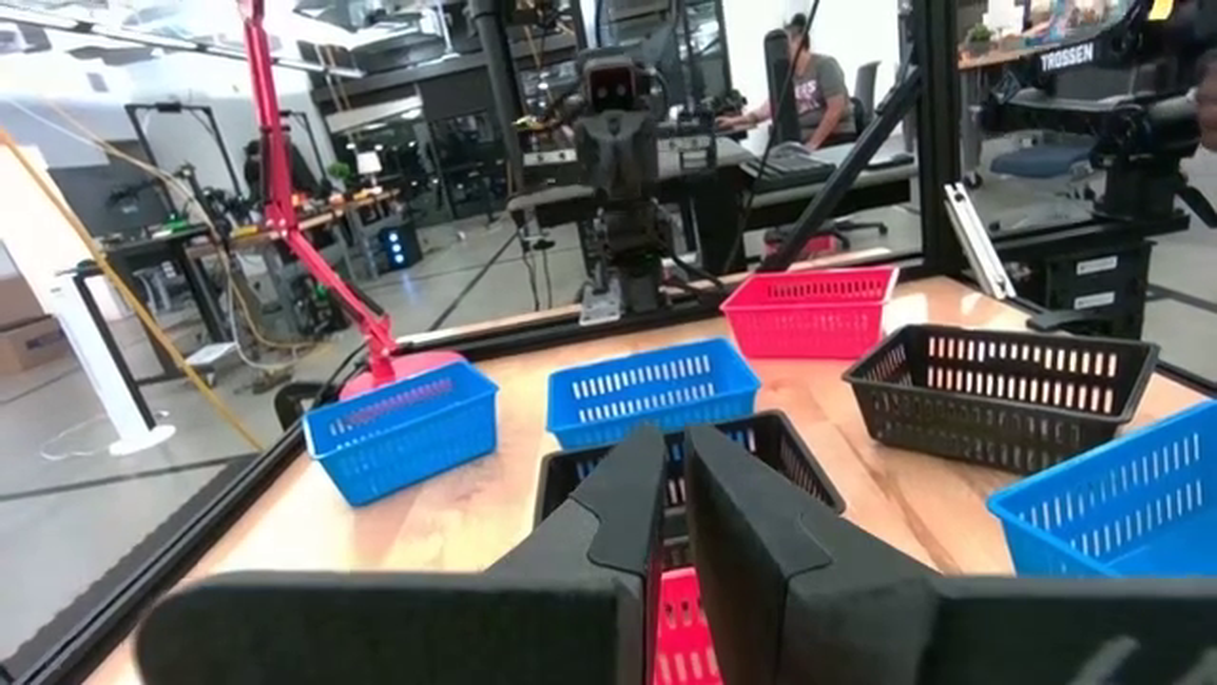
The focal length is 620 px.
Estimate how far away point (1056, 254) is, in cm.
71.6
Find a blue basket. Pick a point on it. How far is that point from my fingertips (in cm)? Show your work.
Where the fingertips would meet: at (670, 456), depth ≈ 11.0 cm
Blue basket: at (411, 429), depth ≈ 48.7 cm
Ahead = object depth - fingertip depth = 48.7 - 11.0 = 37.7 cm
Right of the fingertips ≈ -17.0 cm
Down from the fingertips ≈ 4.5 cm
Total distance = sqrt(ahead^2 + right^2 + down^2) = sqrt(37.7^2 + (-17.0)^2 + 4.5^2) = 41.6 cm
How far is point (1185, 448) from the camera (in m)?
0.299
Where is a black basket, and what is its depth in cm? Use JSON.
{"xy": [1020, 419], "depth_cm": 34.7}
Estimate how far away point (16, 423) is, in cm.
385.5
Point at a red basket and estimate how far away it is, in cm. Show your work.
Position in the image: (805, 314)
Edge pixels: (729, 319), (881, 312)
Apparent span = sqrt((881 - 729)^2 + (319 - 312)^2) = 152 px
Actual span ≈ 13.6 cm
Depth = focal length * actual span / apparent span = 620 * 13.6 / 152 = 55.5 cm
